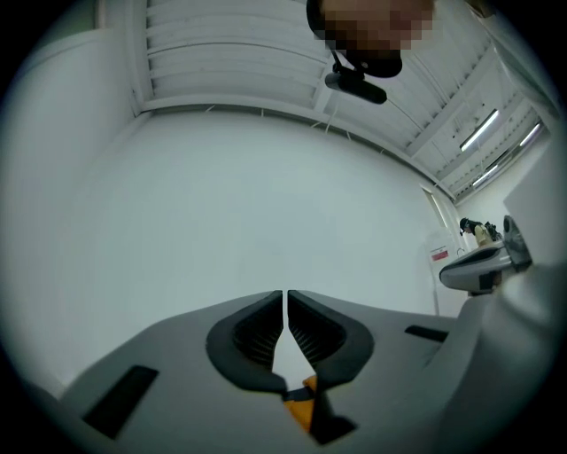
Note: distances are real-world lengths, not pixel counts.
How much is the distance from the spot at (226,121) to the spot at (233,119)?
7.6 cm.
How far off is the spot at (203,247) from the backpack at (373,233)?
Not visible.
